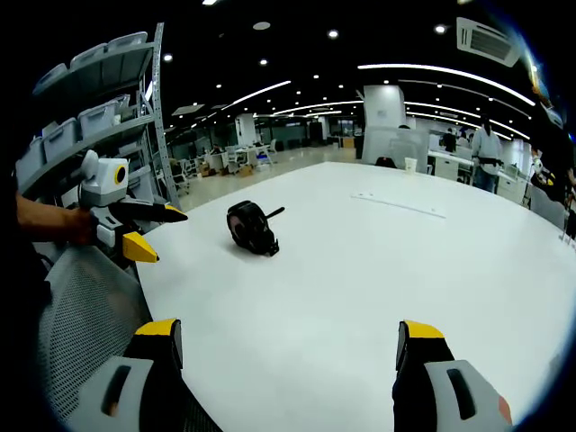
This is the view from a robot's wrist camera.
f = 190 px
I'd like the distance from the camera to pixel (211, 141).
[A] 150 centimetres
[B] 978 centimetres
[C] 524 centimetres
[D] 281 centimetres
Answer: C
Work out how far pixel (186, 259) is from the camera's viewpoint.
[A] 34 centimetres
[B] 115 centimetres
[C] 62 centimetres
Answer: A
How far away from the viewer does pixel (400, 227) sit?
[A] 343 centimetres
[B] 77 centimetres
[C] 36 centimetres
[D] 162 centimetres
Answer: C
What distance separates pixel (215, 149) from the camera?
[A] 838 centimetres
[B] 493 centimetres
[C] 1423 centimetres
Answer: B
How much distance separates the camera from pixel (391, 247)?
[A] 31 centimetres
[B] 14 centimetres
[C] 67 centimetres
Answer: A
How far into the scene is pixel (172, 245), counting from the camera?
[A] 4 centimetres
[B] 40 centimetres
[C] 18 centimetres
[D] 8 centimetres
Answer: B
